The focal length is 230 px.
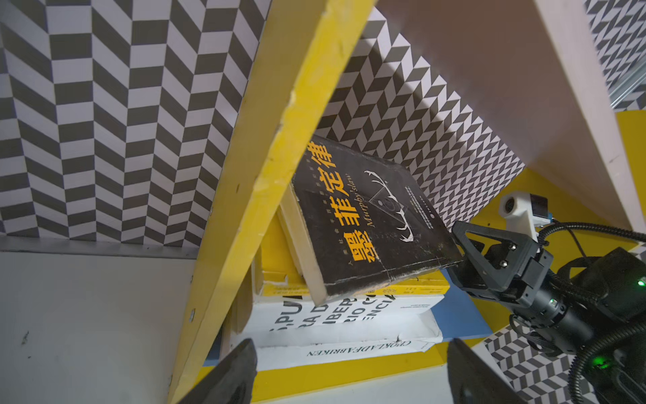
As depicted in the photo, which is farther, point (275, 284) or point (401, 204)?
point (401, 204)

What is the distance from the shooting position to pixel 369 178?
24.9 cm

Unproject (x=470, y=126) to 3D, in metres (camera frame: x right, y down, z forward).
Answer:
(0.277, -0.171, 0.473)

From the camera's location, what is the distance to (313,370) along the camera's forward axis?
0.35 metres

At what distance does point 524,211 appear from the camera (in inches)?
11.29

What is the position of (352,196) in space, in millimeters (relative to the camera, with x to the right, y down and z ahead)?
(14, -14, 209)

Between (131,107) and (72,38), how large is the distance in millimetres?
62

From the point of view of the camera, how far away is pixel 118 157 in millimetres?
287

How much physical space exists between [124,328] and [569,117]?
476mm

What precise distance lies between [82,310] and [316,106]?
15.12 inches

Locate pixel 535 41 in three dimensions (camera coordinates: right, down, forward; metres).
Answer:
(0.092, -0.075, 0.105)

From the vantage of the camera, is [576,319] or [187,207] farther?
[187,207]

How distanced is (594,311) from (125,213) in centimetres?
61.2

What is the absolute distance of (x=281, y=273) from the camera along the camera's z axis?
151 mm

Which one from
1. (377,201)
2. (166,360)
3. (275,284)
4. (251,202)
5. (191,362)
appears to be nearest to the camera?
(251,202)

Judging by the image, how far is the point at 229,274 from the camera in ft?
0.39

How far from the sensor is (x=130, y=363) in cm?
25.8

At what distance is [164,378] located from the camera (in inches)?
10.39

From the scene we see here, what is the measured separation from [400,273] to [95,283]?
1.269 feet

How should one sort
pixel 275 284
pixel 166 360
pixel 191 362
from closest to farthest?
pixel 275 284 → pixel 191 362 → pixel 166 360

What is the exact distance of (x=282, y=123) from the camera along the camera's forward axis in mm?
74

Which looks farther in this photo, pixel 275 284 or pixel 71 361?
pixel 71 361

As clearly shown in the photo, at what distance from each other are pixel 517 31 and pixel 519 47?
14 mm
